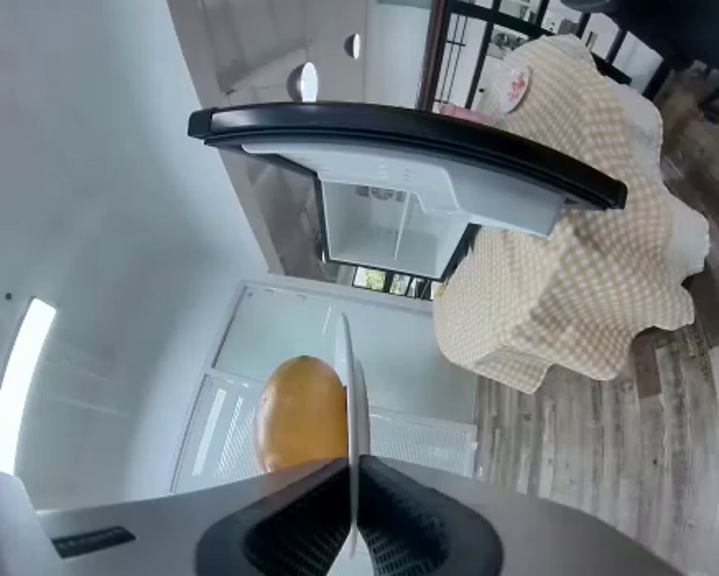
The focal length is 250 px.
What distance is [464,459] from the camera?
1.521 m

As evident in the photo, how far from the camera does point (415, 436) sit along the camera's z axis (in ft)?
5.365

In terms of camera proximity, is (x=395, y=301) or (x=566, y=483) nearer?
(x=566, y=483)

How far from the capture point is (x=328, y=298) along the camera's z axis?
232.6cm

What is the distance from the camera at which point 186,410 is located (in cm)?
164.8

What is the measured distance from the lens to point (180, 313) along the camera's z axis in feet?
7.080

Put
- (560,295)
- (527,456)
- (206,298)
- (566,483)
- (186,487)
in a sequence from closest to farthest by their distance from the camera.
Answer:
(560,295) → (566,483) → (527,456) → (186,487) → (206,298)

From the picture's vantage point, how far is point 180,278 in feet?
7.688

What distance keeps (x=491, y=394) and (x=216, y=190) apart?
2532mm

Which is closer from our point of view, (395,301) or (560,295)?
(560,295)

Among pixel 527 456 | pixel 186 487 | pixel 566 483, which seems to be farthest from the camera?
pixel 186 487

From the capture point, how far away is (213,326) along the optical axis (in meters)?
2.102

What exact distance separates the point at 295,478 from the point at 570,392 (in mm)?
1427

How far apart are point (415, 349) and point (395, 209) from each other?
1447 mm

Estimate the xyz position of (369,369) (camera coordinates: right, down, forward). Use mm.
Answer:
(82, 669, 1970)

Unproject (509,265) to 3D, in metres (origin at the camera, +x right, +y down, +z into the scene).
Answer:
(0.313, -0.055, 0.484)

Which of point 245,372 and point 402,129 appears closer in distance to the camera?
point 402,129

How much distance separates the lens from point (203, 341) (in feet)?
6.621

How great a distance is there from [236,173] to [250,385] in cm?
162.0

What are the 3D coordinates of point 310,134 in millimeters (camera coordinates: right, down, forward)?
(-46, -147, 224)

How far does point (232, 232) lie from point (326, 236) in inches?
63.89

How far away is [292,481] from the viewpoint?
0.071 meters

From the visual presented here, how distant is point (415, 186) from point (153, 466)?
260.2cm
